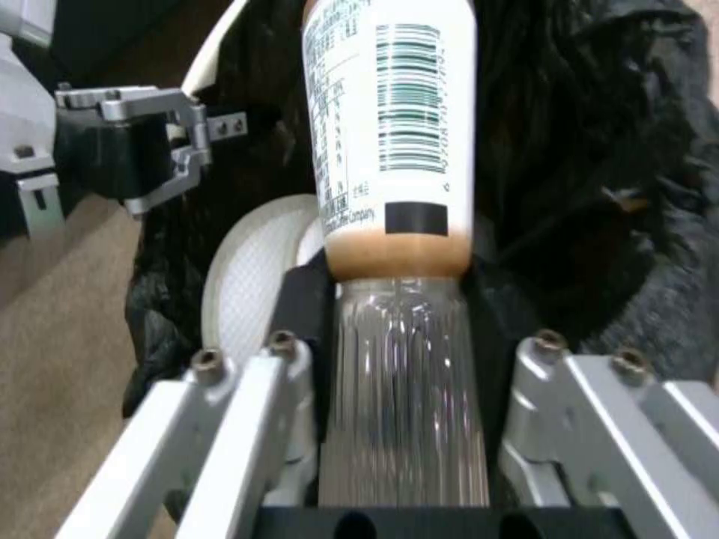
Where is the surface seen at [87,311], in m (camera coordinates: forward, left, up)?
(0.642, 0.486, -0.057)

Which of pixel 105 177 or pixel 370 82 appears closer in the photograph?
pixel 370 82

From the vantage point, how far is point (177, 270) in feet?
0.671

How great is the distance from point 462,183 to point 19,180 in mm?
183

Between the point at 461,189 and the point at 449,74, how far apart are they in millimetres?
26

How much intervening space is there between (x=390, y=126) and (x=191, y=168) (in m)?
0.138

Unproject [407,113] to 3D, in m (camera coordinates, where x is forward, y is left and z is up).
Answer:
(0.107, -0.014, 0.034)

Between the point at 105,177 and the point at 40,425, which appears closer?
the point at 105,177

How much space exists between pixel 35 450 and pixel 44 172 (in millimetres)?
632

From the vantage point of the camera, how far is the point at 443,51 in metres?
0.108

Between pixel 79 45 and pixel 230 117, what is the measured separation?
0.545 metres

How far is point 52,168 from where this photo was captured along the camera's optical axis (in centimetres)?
16.4

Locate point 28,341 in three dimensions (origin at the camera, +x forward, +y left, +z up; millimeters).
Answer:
(636, 584, -97)

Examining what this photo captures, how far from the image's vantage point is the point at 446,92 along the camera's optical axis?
0.110m

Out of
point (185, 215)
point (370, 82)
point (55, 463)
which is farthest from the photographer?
point (55, 463)

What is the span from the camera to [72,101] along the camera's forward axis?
17.2 cm

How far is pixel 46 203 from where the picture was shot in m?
0.163

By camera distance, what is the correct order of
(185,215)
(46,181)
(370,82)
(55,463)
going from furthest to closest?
(55,463), (185,215), (46,181), (370,82)

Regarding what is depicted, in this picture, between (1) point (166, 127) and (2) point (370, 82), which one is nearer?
(2) point (370, 82)

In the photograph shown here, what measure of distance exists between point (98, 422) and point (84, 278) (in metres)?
0.202

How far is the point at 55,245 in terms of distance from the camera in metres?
0.685

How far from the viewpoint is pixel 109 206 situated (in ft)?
2.260

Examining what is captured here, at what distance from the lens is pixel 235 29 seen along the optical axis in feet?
0.669
